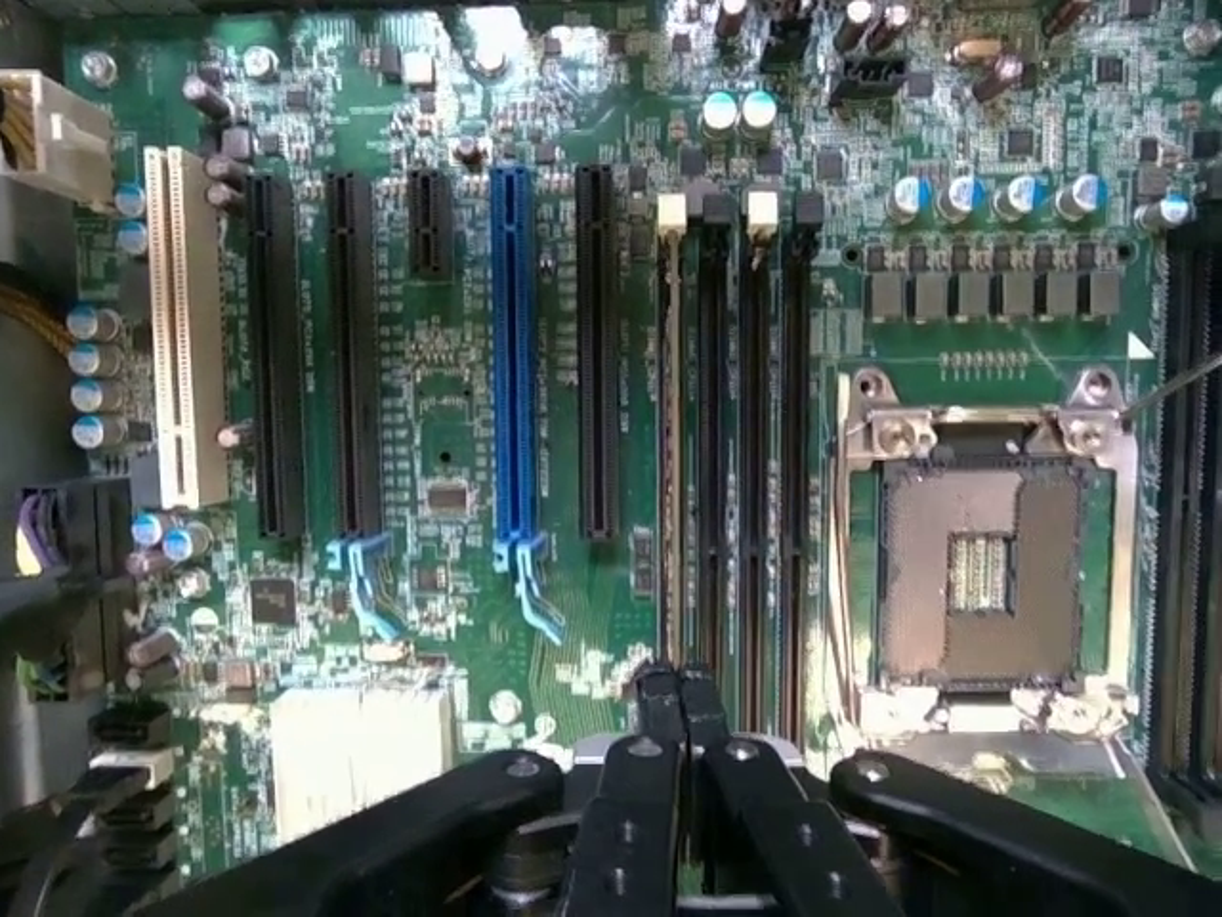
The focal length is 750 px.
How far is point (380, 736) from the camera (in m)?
0.192
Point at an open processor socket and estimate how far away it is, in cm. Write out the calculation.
Location: (982, 556)
Edges: (983, 407), (983, 732)
Apparent size = 732 - 407 = 325 px
Physical size: about 8.2 cm
Depth = focal length * physical size / apparent size = 750 * 8.2 / 325 = 18.9 cm
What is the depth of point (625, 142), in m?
0.185
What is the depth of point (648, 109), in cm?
18.5
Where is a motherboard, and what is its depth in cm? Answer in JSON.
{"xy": [457, 421], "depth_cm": 19.2}
